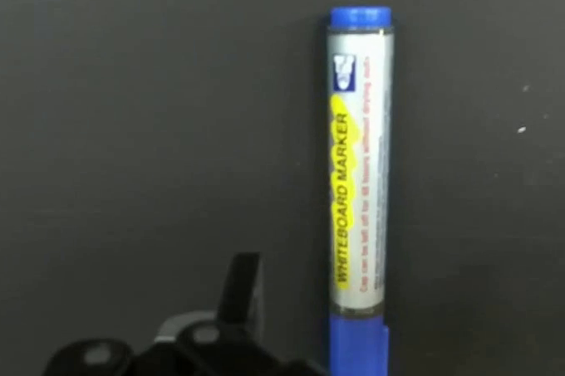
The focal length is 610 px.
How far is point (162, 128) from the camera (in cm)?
18.7
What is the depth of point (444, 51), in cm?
18.7
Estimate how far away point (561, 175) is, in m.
0.203
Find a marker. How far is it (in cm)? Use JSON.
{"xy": [359, 29], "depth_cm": 16.8}
